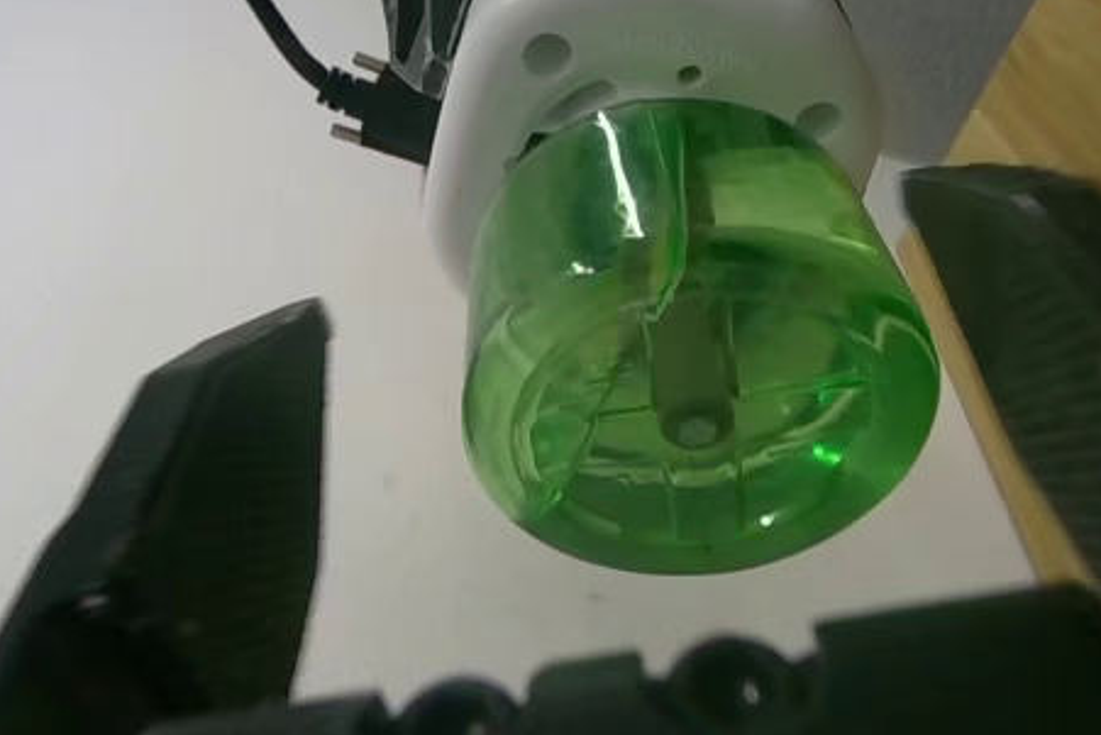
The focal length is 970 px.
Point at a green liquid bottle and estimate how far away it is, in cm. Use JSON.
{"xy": [704, 374], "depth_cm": 10.5}
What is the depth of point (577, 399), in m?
0.11
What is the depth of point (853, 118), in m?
0.12
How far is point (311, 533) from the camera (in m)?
0.10
